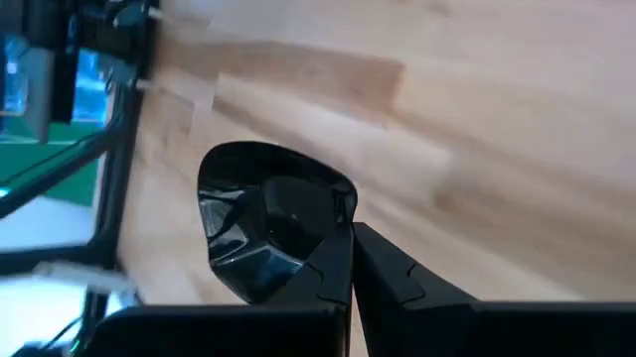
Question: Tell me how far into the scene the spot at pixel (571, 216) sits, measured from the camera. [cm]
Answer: 14.9 centimetres.

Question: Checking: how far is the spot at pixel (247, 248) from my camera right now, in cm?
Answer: 13.5 centimetres.

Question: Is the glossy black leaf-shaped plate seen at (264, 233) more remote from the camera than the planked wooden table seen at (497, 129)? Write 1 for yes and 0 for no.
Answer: 0

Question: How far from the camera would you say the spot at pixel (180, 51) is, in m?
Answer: 0.423 metres.

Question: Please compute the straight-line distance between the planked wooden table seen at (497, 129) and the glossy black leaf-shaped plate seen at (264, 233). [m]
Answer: 0.132 metres.

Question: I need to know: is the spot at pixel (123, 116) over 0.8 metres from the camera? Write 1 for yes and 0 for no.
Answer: 0

